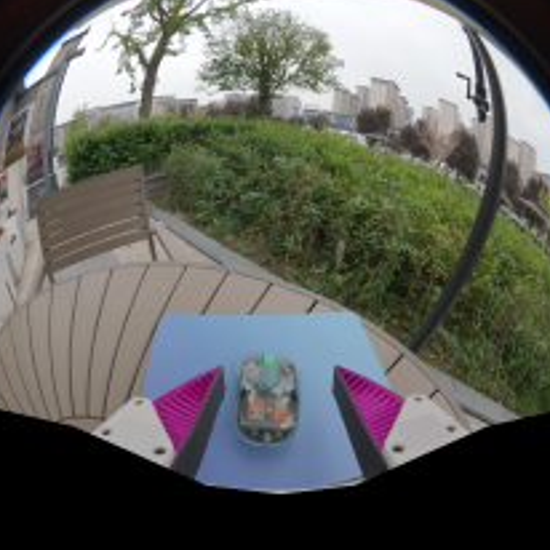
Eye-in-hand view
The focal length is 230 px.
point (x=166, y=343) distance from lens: 0.23 m.
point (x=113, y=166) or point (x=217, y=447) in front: Point (x=217, y=447).
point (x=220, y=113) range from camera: 4.20 m.
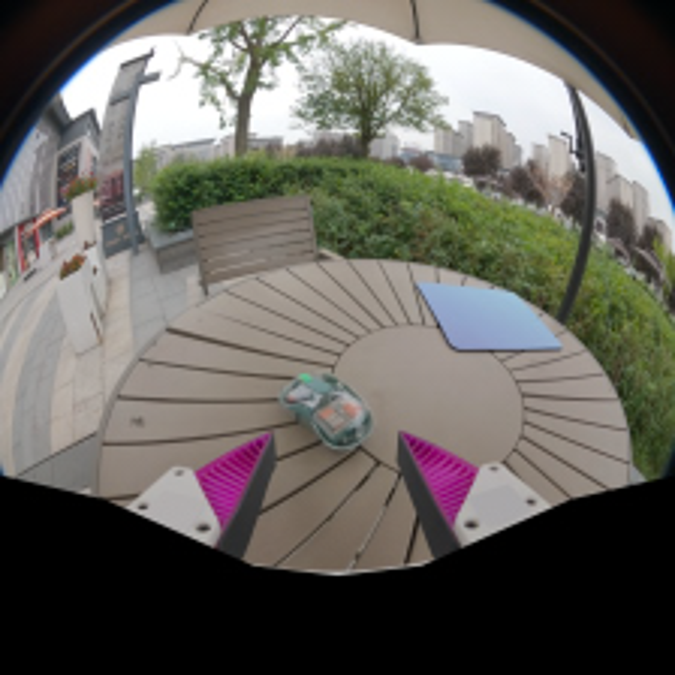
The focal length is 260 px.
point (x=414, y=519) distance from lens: 0.16 m.
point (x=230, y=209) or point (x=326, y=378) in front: Point (x=326, y=378).
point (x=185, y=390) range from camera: 0.26 m.
